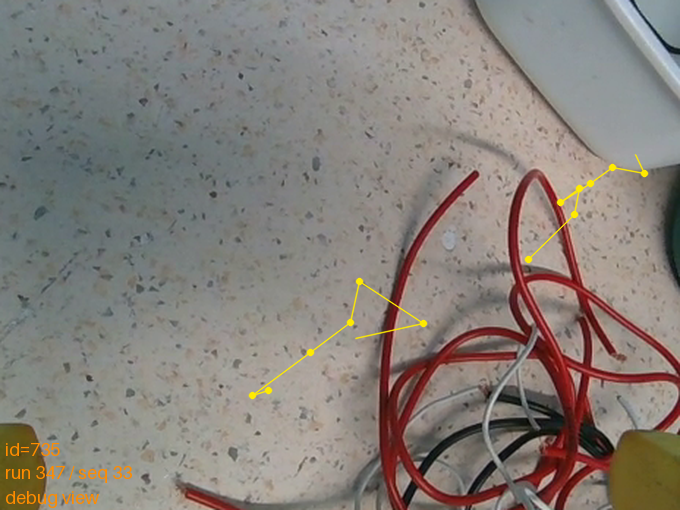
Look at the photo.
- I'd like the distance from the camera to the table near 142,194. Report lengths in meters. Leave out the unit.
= 0.182
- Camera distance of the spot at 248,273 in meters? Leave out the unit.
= 0.194
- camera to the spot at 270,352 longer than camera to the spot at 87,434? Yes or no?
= yes
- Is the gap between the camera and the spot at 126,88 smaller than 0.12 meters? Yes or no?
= no
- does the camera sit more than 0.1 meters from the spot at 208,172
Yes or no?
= yes
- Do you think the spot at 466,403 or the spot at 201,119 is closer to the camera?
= spot at 201,119
